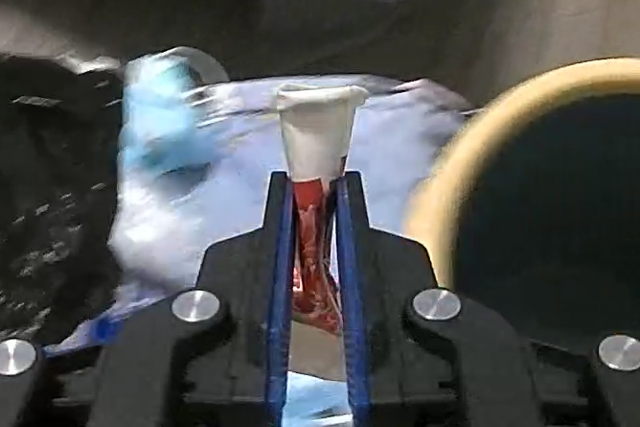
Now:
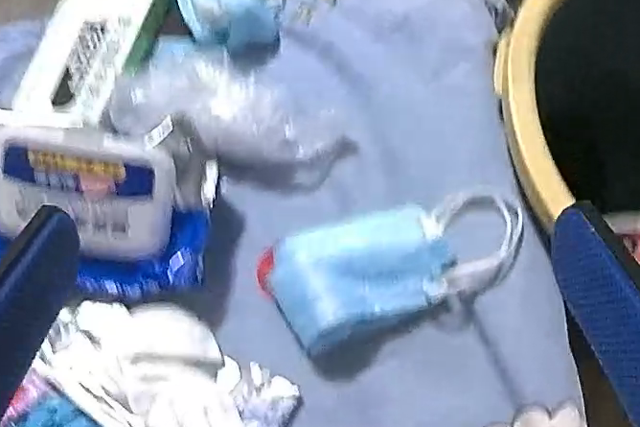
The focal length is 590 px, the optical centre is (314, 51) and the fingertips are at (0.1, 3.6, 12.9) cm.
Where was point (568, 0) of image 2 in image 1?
[508, 142]
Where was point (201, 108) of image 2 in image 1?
[124, 232]
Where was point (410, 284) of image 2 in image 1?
[287, 423]
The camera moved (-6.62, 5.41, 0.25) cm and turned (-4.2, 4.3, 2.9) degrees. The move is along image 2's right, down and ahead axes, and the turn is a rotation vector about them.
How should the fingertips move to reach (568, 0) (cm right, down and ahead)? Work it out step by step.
In image 1: (508, 142)
Lens distortion: too large to triangulate
Estimated depth ~ 33.1 cm
Right of the camera ~ 15.3 cm
Down from the camera ~ -3.1 cm
Offset = (right, down, depth) - fingertips = (15.3, -3.1, 33.1) - (0.1, 3.6, 12.9) = (15.2, -6.7, 20.2) cm
Between the fingers? no
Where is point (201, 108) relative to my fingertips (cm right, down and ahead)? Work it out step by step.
In image 1: (124, 232)
Lens distortion: too large to triangulate
Estimated depth ~ 29.9 cm
Right of the camera = (x - centre x) * depth / focal length = (201 - 314) * 29.9 / 590 = -5.7 cm
Down from the camera = (y - centre y) * depth / focal length = (108 - 51) * 29.9 / 590 = 2.9 cm
Offset = (right, down, depth) - fingertips = (-5.7, 2.9, 29.9) - (0.1, 3.6, 12.9) = (-5.8, -0.7, 17.0) cm
Between the fingers? no
